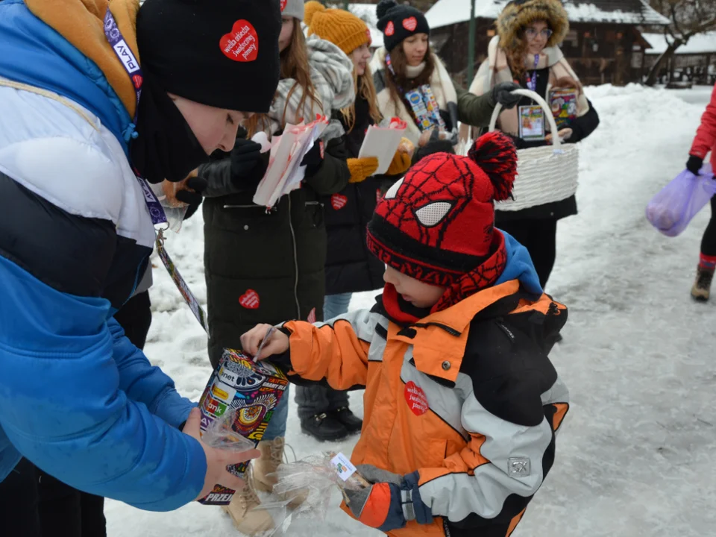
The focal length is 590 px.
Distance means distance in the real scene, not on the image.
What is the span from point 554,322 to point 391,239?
0.53m

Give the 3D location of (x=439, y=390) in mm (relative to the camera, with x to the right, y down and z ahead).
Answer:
(227, 339, 1648)

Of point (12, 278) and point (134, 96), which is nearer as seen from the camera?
point (12, 278)

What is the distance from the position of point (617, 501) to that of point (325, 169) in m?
2.09

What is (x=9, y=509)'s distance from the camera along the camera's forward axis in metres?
1.46

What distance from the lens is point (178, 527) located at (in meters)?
2.63

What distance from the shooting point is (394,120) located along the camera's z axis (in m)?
3.13

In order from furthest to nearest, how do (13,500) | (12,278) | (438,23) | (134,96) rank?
1. (438,23)
2. (13,500)
3. (134,96)
4. (12,278)

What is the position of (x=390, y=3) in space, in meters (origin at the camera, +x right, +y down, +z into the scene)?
(0.23, -1.89, 4.23)

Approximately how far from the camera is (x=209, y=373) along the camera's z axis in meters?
3.79

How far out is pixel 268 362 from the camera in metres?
1.74

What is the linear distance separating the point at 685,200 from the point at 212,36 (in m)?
4.29

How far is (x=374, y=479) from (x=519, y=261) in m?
0.75

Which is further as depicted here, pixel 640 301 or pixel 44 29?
pixel 640 301

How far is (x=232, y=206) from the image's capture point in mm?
2468

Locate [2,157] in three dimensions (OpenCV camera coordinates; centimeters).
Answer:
(-55, -17, 92)

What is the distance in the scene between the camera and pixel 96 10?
1133 mm

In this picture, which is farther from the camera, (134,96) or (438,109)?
(438,109)

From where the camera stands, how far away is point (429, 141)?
12.0ft

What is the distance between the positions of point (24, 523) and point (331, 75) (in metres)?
2.04

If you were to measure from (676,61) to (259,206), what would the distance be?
3935 cm

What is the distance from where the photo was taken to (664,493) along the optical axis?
2875mm

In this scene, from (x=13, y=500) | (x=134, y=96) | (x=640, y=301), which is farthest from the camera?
(x=640, y=301)
